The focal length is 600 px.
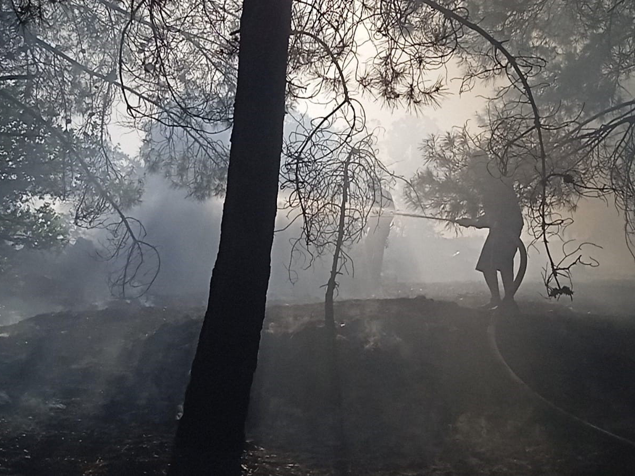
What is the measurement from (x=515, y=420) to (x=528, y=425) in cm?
15

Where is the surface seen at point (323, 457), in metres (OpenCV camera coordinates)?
(0.04, 1.71, 4.65)

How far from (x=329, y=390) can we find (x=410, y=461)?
187cm

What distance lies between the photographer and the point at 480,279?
68.7 feet

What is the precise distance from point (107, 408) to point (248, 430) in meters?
1.47

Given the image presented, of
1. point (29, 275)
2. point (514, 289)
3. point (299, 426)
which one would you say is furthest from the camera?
point (29, 275)

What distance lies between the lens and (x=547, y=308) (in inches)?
387

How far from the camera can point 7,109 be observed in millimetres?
10977

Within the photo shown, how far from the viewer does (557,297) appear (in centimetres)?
421

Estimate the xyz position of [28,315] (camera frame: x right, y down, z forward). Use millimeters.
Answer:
(-8186, 2193, 16825)

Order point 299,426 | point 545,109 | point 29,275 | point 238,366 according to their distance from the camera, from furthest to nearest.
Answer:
1. point 29,275
2. point 545,109
3. point 299,426
4. point 238,366

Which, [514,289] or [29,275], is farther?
[29,275]

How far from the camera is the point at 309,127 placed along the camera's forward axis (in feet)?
23.5

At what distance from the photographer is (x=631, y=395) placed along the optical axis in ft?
19.3

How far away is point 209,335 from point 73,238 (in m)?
17.5

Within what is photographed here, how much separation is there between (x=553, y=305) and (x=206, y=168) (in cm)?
645

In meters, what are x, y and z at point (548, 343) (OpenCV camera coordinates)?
(2.88, 1.31, 7.51)

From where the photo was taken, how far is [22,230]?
532 inches

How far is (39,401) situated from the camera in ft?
19.5

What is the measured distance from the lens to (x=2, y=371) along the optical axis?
682cm

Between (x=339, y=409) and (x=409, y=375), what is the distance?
1133 mm

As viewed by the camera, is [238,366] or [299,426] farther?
[299,426]
